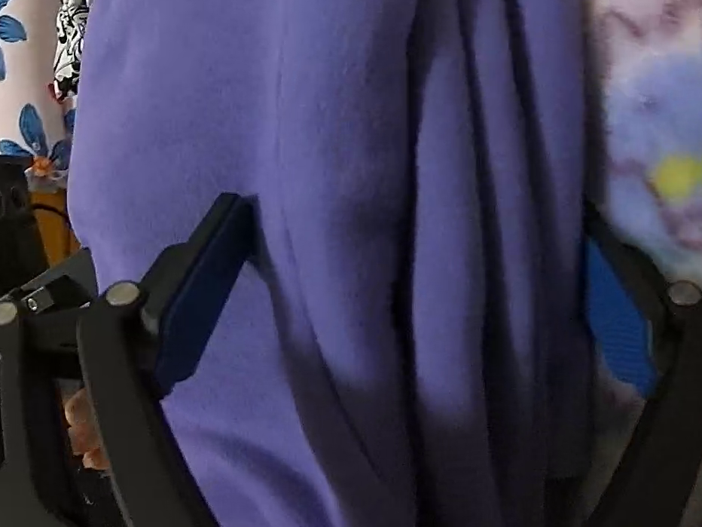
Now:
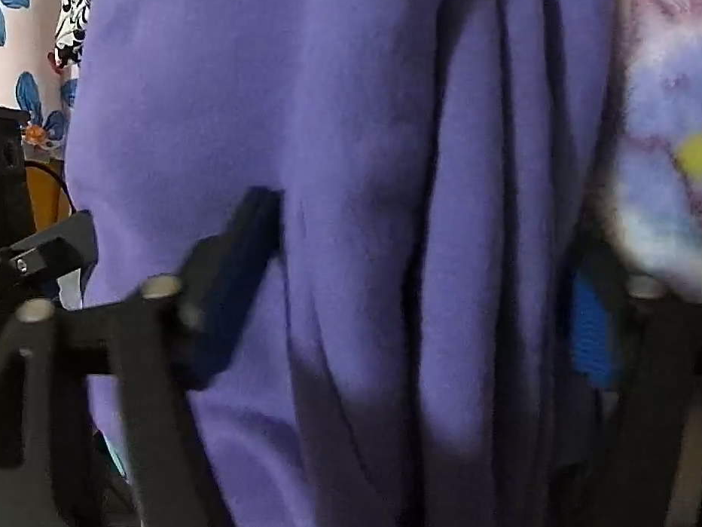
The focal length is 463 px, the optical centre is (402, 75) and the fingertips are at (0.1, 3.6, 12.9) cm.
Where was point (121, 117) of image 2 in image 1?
[114, 146]
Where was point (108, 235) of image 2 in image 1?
[107, 269]
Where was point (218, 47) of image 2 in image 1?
[200, 77]
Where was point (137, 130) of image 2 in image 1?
[128, 157]
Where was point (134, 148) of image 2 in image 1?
[123, 175]
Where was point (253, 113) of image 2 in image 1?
[235, 137]
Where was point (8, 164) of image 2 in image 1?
[16, 208]
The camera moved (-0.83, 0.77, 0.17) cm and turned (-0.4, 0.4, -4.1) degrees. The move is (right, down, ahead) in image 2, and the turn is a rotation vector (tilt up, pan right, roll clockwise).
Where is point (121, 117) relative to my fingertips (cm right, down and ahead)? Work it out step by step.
In image 1: (114, 146)
Lens distortion: too large to triangulate
Estimated depth: about 13.1 cm
Right of the camera: about -9.2 cm
Down from the camera: about 1.4 cm
From the fingertips = (right, down, depth) - fingertips = (-9.2, 1.4, 13.1) - (0.1, 3.6, 12.9) = (-9.3, -2.2, 0.2) cm
If I closed now, would that point be between the fingertips? no
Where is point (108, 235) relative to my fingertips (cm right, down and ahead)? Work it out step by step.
In image 1: (107, 269)
Lens distortion: too large to triangulate
Estimated depth: about 13.0 cm
Right of the camera: about -10.2 cm
Down from the camera: about 5.5 cm
From the fingertips = (right, down, depth) - fingertips = (-10.2, 5.5, 13.0) - (0.1, 3.6, 12.9) = (-10.3, 1.9, 0.1) cm
If I closed now, would that point be between the fingertips? no
